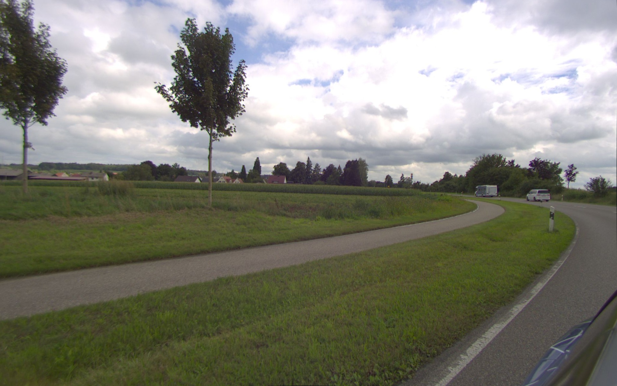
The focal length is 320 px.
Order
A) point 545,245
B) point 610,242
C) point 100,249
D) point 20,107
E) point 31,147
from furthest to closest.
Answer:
1. point 31,147
2. point 20,107
3. point 610,242
4. point 545,245
5. point 100,249

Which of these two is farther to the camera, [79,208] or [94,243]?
[79,208]

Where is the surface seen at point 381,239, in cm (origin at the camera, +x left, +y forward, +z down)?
(-256, 1059, 159)

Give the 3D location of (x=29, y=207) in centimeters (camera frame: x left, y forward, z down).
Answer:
(888, 1031, 58)

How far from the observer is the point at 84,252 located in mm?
7098

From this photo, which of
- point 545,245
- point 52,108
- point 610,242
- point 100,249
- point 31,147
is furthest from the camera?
point 52,108

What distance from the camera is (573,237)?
10459 mm

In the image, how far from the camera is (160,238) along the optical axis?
862 centimetres

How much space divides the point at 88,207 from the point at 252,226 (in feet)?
18.2

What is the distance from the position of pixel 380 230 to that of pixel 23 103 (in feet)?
47.3

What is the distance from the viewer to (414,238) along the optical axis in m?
10.4

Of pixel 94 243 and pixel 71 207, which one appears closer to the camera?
pixel 94 243

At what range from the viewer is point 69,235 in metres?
7.95

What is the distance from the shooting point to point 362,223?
1406cm

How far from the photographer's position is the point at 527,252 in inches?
314

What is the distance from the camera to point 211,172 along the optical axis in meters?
12.6

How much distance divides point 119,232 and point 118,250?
148cm

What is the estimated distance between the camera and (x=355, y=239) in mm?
10542

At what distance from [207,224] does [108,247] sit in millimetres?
3296

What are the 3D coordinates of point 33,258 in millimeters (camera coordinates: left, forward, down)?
(5368, 6330, 1319)

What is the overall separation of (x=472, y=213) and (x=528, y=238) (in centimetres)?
1446

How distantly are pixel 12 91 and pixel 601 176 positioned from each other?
212ft
